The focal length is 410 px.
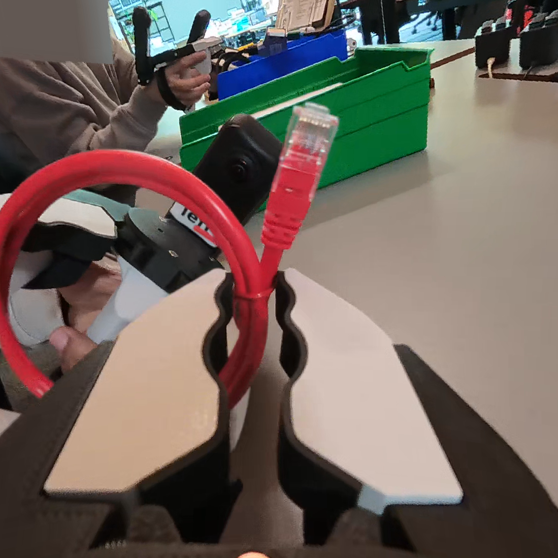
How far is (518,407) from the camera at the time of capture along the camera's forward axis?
199 millimetres

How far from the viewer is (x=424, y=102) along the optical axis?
0.46m

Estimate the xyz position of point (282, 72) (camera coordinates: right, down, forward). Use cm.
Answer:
(0.2, -42.5, 87.9)

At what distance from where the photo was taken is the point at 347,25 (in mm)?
3993

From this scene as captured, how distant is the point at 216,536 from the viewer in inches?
7.20

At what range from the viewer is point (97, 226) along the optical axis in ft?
0.64

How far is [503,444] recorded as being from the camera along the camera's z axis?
2.92 inches

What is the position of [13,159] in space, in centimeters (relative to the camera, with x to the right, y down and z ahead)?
(-62.5, -27.4, 93.6)

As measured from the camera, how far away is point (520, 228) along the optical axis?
0.32m

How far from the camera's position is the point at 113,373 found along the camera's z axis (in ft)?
0.27

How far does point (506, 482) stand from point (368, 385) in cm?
2.8

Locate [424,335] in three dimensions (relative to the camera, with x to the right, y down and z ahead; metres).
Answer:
(0.087, 0.036, 0.254)

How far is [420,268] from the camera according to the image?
1.023 feet
